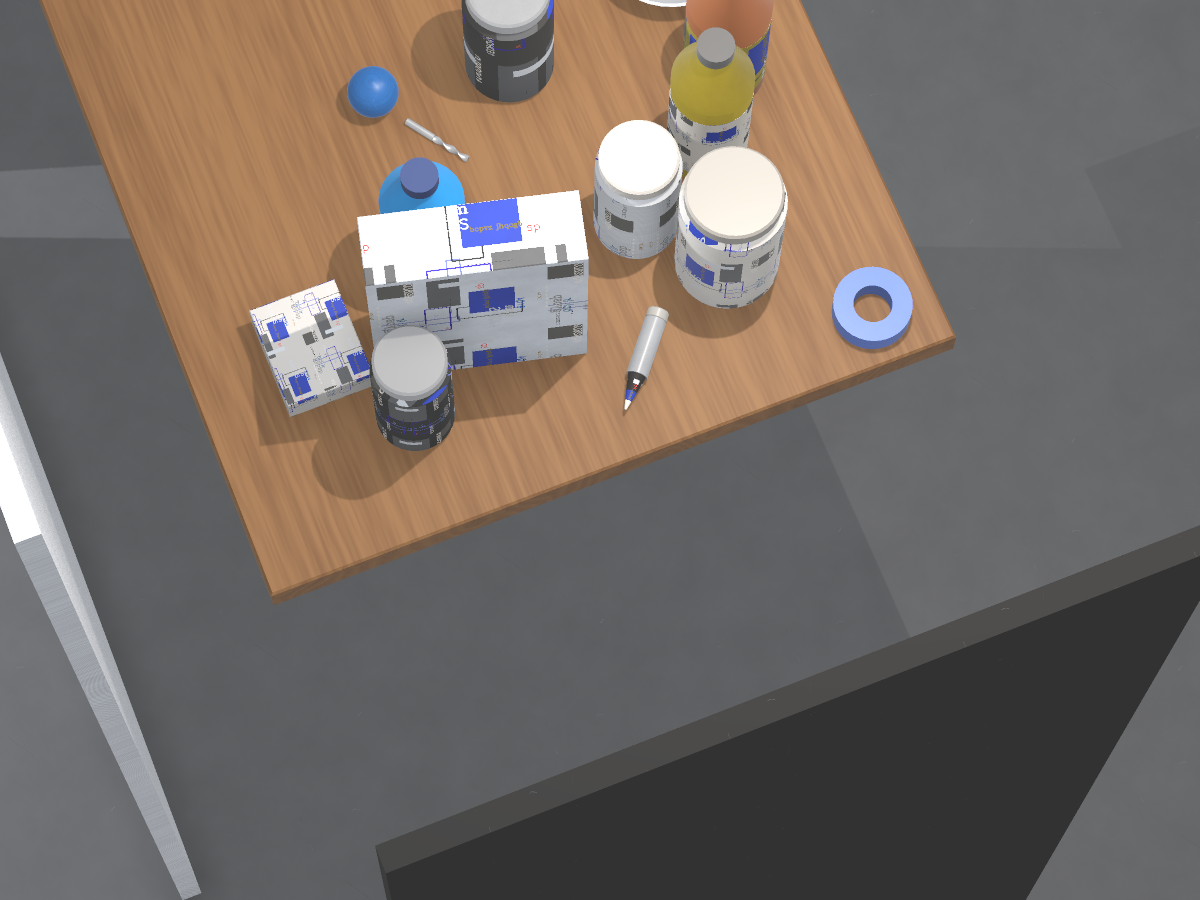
Q1. How far is the jar at <637, 189> from where the picture was taken?
A1. The depth is 2.89 m.

Q2. How far is the spot at pixel <1086, 97> from where the picture was taken?
A2. The depth is 3.99 m.

Q3. How far is the box at <311, 347> from where the picture was taken?
A3. The depth is 2.96 m.

Q4. How far is the spot at pixel <470, 150> from where the picture was taken?
A4. The depth is 3.05 m.

